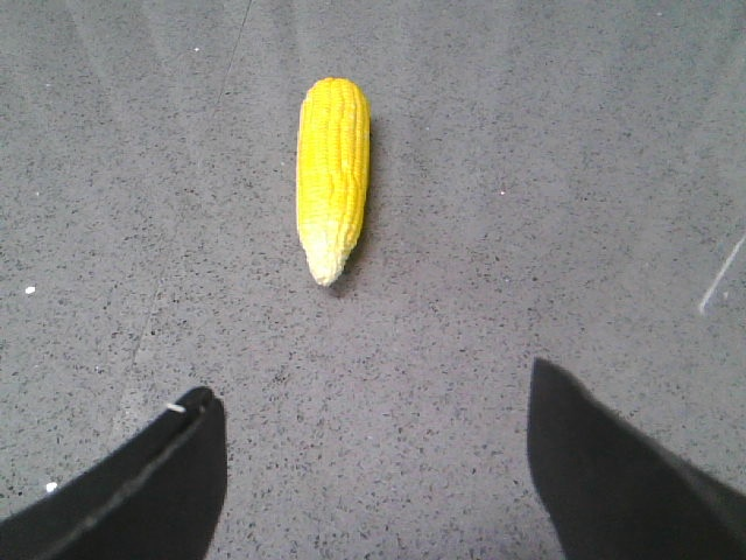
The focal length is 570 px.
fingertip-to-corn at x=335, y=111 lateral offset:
Left 29 mm.
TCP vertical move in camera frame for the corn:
Up.
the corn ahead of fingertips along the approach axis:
315 mm.
